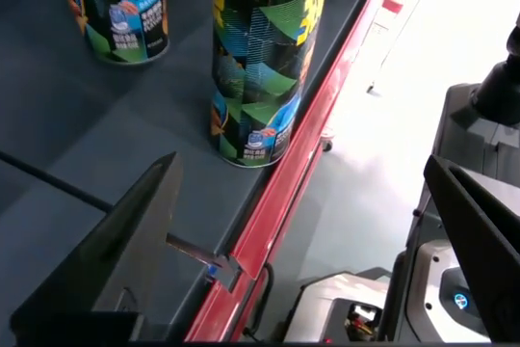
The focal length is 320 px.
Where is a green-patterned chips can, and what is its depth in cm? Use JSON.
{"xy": [264, 28], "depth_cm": 15.4}
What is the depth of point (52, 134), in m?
0.245
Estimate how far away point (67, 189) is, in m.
0.226
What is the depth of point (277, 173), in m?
0.261
